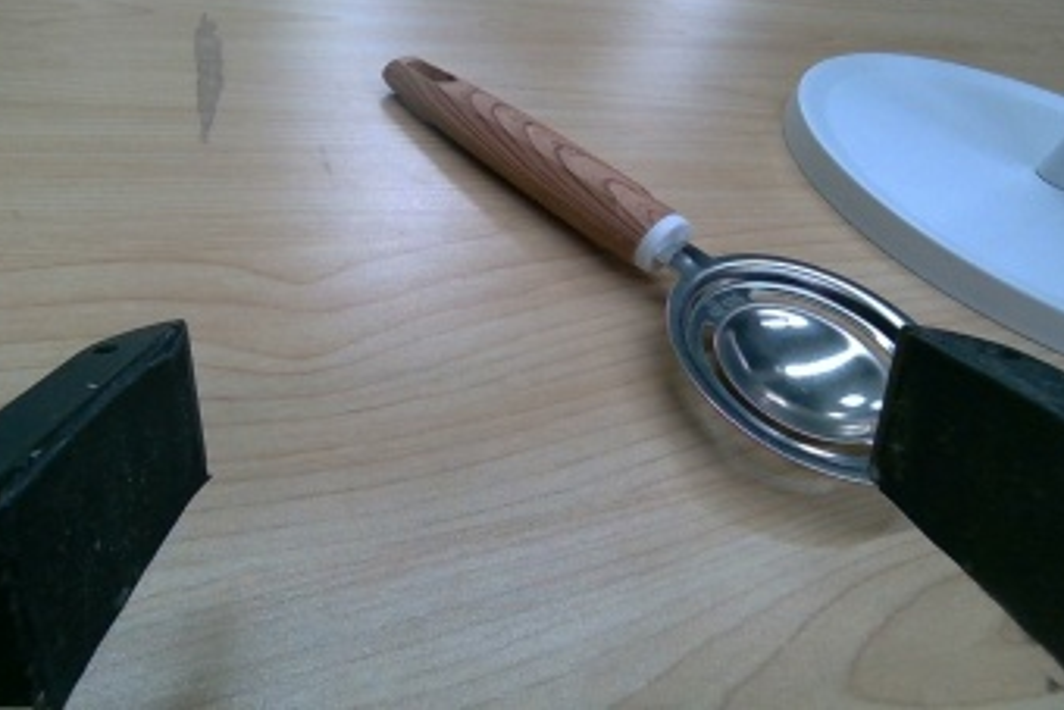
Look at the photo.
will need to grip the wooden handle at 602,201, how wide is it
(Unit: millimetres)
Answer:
about 18 millimetres
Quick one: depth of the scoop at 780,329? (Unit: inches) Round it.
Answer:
about 6 inches
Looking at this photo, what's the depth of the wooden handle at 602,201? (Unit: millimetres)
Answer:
about 184 millimetres
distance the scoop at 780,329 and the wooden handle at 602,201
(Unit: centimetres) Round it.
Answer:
about 6 centimetres
